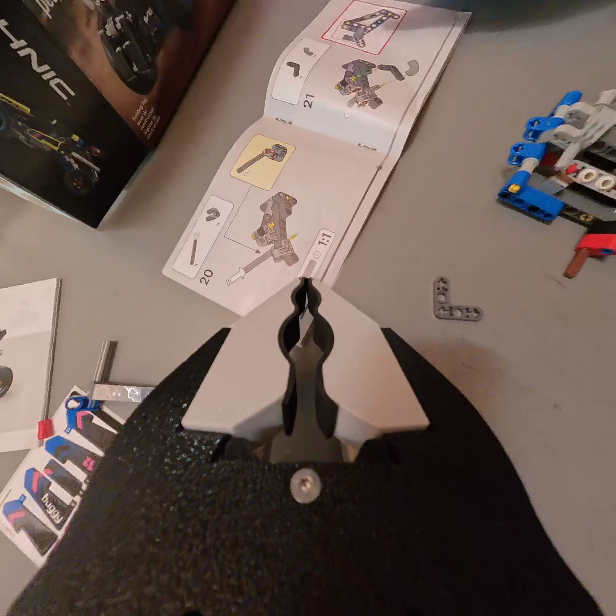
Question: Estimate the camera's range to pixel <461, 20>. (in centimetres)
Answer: 18.6 cm

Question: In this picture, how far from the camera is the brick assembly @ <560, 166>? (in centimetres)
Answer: 12.0 cm

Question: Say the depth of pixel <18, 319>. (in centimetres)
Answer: 16.9 cm

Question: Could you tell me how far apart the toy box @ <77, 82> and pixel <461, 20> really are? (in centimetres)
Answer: 25.4 cm

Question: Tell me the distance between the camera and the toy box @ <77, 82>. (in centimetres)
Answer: 13.9 cm

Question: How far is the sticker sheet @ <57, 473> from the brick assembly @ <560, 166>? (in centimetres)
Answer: 30.3 cm

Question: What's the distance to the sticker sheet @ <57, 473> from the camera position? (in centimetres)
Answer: 14.4 cm

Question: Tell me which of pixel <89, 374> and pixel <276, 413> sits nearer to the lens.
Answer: pixel <276, 413>

